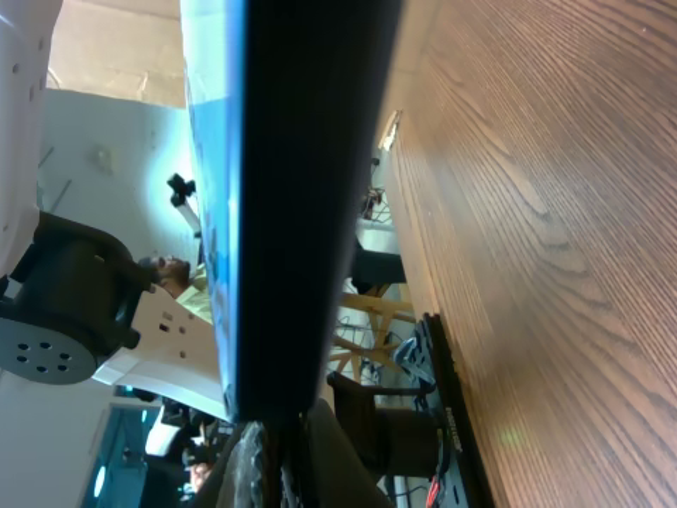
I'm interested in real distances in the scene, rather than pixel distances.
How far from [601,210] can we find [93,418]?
16.435ft

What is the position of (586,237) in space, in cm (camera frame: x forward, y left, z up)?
(33.7, -17.5, 1.2)

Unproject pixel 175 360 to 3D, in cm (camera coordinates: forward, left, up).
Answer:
(31.6, 11.6, -7.6)

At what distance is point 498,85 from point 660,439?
35.5 cm

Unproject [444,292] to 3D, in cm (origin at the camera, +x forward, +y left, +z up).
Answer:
(53.7, -12.1, -4.4)

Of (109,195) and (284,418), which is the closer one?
(284,418)

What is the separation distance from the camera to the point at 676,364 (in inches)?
10.27

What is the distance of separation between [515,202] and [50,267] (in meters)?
0.376

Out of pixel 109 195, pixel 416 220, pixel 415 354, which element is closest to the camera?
pixel 415 354

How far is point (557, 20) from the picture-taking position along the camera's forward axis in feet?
1.321

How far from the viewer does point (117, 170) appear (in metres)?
4.244

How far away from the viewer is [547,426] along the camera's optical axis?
344 millimetres

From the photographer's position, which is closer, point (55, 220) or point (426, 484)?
point (55, 220)

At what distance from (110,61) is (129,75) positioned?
3.9cm

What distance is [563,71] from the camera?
386 mm

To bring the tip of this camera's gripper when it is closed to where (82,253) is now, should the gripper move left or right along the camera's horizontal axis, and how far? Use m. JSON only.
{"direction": "left", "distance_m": 0.163}

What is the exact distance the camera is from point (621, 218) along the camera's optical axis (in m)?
0.309

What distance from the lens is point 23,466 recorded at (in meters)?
3.818

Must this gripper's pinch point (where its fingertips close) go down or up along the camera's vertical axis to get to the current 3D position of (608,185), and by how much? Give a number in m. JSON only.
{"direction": "up", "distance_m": 0.081}

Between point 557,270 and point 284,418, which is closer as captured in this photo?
point 284,418

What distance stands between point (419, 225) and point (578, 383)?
0.350 meters

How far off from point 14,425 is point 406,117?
4729 mm

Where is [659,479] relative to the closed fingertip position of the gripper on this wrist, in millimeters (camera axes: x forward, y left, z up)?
(165, -181, -87)

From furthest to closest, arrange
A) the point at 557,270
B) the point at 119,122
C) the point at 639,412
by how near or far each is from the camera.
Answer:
1. the point at 119,122
2. the point at 557,270
3. the point at 639,412

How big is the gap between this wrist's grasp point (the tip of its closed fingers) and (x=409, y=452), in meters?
0.392

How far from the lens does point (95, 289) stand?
28.5cm

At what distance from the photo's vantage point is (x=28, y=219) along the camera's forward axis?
26.7 cm
